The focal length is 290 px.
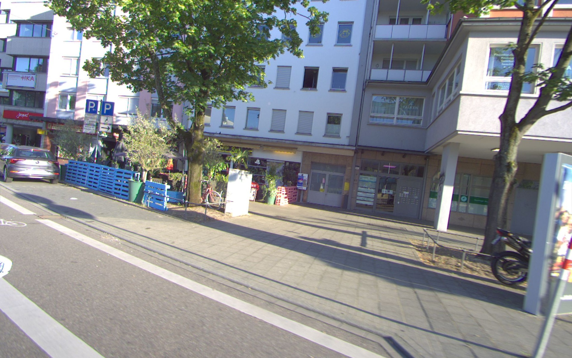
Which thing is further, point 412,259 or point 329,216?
point 329,216

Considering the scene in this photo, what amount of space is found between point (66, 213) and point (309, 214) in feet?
31.4

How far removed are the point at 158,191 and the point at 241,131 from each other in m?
12.5

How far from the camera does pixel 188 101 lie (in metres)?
9.86

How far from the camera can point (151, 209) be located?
30.3 ft

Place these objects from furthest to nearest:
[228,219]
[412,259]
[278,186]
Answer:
1. [278,186]
2. [228,219]
3. [412,259]

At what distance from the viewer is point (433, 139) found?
51.4ft

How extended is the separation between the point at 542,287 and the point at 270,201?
13.2 metres

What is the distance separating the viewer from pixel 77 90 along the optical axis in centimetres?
2531

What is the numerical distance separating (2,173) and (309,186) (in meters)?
15.6

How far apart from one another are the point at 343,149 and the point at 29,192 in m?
15.4

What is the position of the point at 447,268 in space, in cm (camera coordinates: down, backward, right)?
(180, -681, 372)

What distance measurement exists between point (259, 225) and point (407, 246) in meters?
4.52

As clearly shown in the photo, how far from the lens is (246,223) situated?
31.3ft

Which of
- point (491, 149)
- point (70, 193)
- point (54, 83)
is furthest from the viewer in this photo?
point (54, 83)

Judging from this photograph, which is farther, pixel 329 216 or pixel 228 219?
pixel 329 216

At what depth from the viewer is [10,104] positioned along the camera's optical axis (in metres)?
35.4

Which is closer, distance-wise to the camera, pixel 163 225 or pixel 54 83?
pixel 163 225

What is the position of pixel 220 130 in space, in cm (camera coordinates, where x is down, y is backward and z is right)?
(-406, -2183, -495)

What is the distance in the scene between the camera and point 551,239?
14.0 ft

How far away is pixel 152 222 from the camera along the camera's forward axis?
25.3ft

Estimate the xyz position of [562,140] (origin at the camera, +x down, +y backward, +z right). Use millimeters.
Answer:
(-1603, -10670, 9987)

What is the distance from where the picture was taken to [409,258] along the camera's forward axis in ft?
23.2
